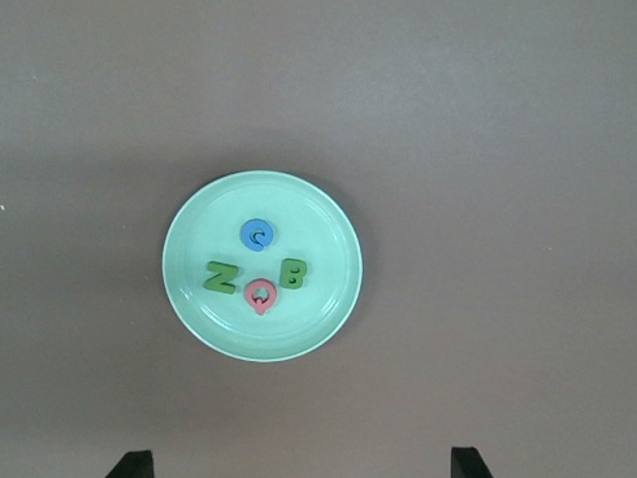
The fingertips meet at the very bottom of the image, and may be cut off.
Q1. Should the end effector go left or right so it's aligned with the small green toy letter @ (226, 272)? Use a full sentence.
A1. The side of the gripper that the small green toy letter @ (226, 272) is on is the left.

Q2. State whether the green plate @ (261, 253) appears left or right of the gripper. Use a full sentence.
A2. With respect to the fingers, the green plate @ (261, 253) is located on the left.

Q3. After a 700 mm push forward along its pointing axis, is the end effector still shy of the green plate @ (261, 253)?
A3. no

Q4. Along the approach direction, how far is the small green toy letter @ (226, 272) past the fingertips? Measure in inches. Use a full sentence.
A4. Along the tool axis, the small green toy letter @ (226, 272) sits beyond the tool tip by 14.0 in.

